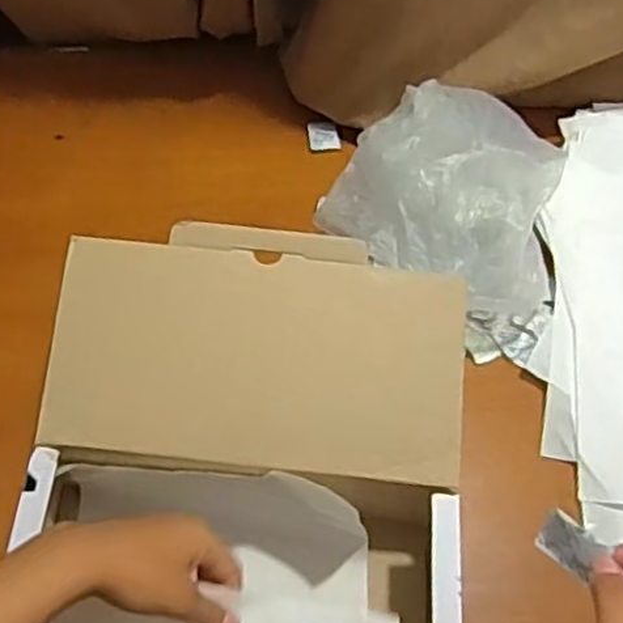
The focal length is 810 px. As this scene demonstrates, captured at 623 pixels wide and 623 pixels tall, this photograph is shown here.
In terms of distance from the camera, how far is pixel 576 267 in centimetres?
71.3

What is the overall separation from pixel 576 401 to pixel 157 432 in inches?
13.34

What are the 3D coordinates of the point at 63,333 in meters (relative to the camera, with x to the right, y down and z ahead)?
(-0.169, 0.015, 0.541)

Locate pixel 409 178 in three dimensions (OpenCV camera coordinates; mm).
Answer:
(74, -101, 624)

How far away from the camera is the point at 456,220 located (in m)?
0.627

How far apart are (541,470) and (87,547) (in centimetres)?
37.2

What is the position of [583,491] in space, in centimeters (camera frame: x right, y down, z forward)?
(20.7, 13.8, 64.0)

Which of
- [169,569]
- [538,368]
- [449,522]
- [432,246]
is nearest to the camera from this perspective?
[169,569]

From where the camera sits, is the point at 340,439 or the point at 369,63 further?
the point at 369,63

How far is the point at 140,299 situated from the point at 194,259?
0.152ft

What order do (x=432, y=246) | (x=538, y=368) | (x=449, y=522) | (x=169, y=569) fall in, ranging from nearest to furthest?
(x=169, y=569) < (x=449, y=522) < (x=432, y=246) < (x=538, y=368)

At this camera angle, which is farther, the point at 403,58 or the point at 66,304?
the point at 403,58

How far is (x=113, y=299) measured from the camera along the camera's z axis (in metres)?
0.549

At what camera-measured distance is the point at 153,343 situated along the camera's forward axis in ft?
1.814

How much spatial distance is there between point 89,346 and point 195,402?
8.2 cm

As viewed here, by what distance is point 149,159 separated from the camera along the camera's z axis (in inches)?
30.42

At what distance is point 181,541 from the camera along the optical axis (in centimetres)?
47.4

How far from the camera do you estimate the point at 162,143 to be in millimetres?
782

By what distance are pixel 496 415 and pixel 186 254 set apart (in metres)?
0.293

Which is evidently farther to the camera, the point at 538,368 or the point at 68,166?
the point at 68,166

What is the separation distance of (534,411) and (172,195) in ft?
1.235

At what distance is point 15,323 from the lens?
683 mm

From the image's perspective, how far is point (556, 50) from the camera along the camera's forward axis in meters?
0.731
